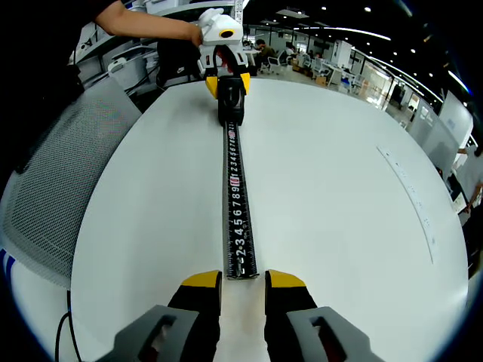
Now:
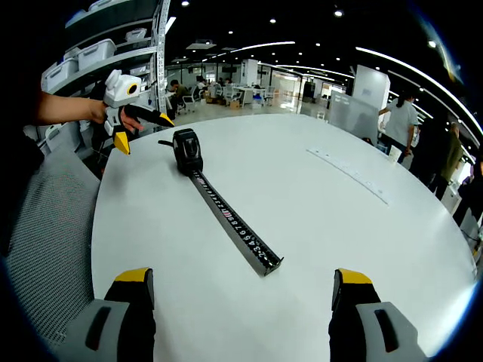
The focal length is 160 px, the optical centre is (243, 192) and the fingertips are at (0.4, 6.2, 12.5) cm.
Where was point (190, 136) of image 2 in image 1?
[236, 83]
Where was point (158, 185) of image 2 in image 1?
[188, 130]
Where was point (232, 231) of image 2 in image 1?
[226, 205]
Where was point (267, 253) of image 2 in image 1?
[247, 256]
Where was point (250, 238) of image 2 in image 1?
[240, 224]
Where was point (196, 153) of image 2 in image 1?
[237, 103]
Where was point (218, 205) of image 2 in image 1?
[231, 167]
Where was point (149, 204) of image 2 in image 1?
[169, 149]
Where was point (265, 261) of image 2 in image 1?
[238, 264]
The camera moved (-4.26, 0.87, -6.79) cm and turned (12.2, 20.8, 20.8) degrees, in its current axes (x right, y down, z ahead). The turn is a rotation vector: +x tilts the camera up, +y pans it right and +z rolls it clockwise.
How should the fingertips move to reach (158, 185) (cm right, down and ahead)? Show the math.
Same point in image 1: (188, 130)
Lens distortion: small
Without the rotation = (188, 130) rotated by (-12.2, -20.8, -20.8) degrees = (99, 195)
Shift in x = 99 - 158 = -59 px
Pixels from centre = 99 - 243 = -144 px
Depth = (focal length * move right - pixels from centre * move ahead) / shift = (160 * (-4.26) - (-144) * (-6.79)) / (-59) = (-681.6 - 977.76) / (-59) = -1659.36 / (-59) = 28.1 cm
Right of the camera ~ -16.5 cm
Down from the camera ~ -1.4 cm
Offset = (right, down, depth) - fingertips = (-16.5, -1.4, 28.1) - (0.4, 6.2, 12.5) = (-16.9, -7.6, 15.6) cm
Would closing now pinch that exact spot? no
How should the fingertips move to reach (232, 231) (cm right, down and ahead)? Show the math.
Same point in image 1: (226, 205)
Lens distortion: small
Without the rotation = (226, 205) rotated by (-12.2, -20.8, -20.8) degrees = (175, 261)
Shift in x = 175 - 232 = -57 px
Pixels from centre = 175 - 243 = -68 px
Depth = (focal length * move right - pixels from centre * move ahead) / shift = (160 * (-4.26) - (-68) * (-6.79)) / (-57) = (-681.6 - 461.72) / (-57) = -1143.32 / (-57) = 20.1 cm
Right of the camera = (x - centre x) * depth / focal length = (232 - 243) * 20.1 / 160 = -1.4 cm
Down from the camera = (y - centre y) * depth / focal length = (231 - 192) * 20.1 / 160 = 4.9 cm
Offset = (right, down, depth) - fingertips = (-1.4, 4.9, 20.1) - (0.4, 6.2, 12.5) = (-1.8, -1.3, 7.6) cm
Would closing now pinch that exact spot? no
